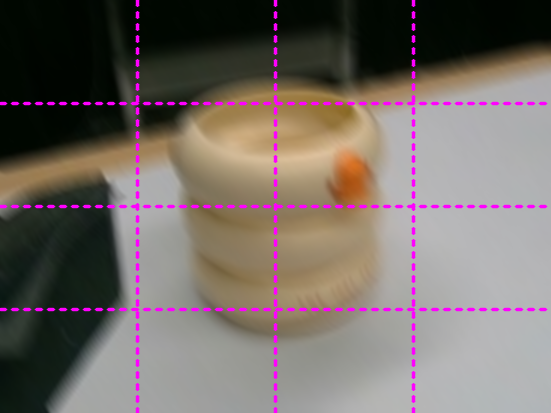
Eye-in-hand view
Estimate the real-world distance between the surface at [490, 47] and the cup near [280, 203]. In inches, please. 58.0 inches
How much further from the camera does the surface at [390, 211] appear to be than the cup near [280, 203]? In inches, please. 5.2 inches
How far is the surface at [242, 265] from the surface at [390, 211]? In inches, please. 5.7 inches
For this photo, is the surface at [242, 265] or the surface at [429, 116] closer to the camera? The surface at [242, 265]
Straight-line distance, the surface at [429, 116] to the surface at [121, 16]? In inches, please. 54.4 inches
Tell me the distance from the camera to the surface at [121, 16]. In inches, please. 65.1 inches
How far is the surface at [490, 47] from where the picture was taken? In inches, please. 59.2 inches
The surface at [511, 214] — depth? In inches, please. 14.0 inches
